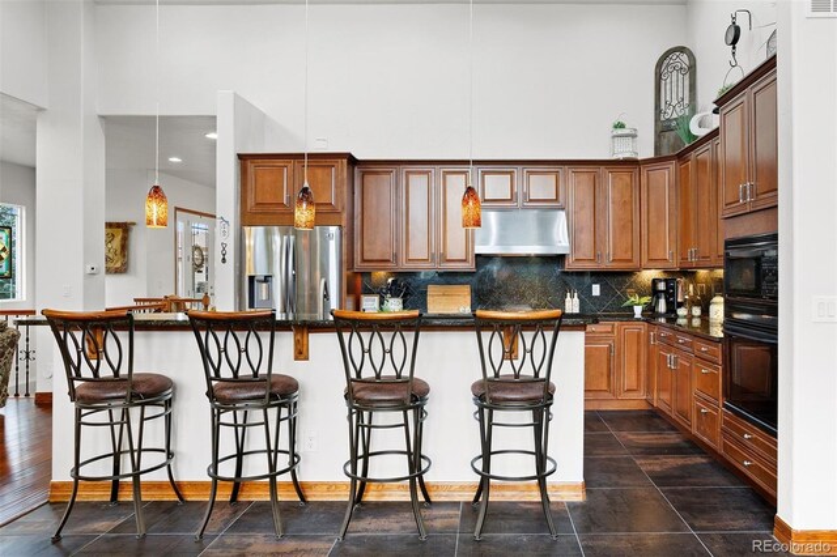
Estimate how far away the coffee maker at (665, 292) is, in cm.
528.9
